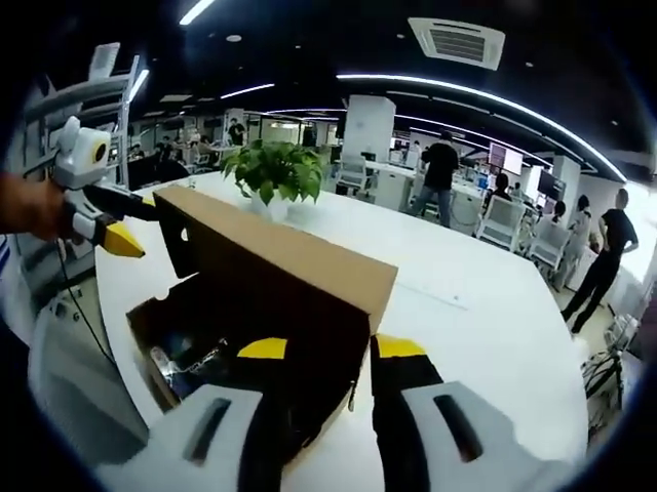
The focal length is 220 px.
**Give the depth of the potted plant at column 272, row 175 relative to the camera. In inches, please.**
25.6 inches

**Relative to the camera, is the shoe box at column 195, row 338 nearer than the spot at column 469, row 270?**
yes

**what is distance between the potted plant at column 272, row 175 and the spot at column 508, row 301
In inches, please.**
32.8 inches

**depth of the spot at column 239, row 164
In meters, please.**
0.655 meters

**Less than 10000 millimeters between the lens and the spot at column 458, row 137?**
yes

